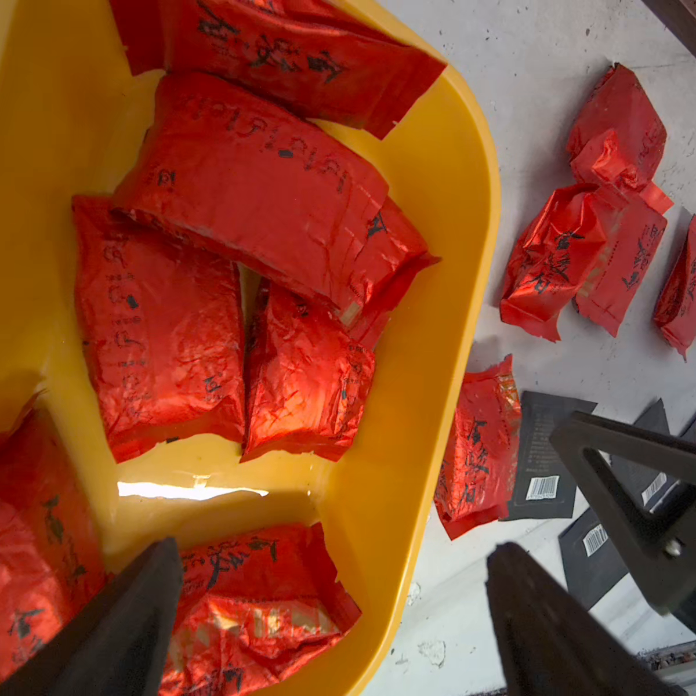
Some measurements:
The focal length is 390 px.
Prompt: How far forward, along the gripper's axis, is the red tea bag @ <18, 547> from the tips of the jaws?
Response: 1 centimeter

Prompt: How far to the left or right of where the gripper is pointing is the red tea bag @ <18, 547>?
Response: Left: 9 centimeters

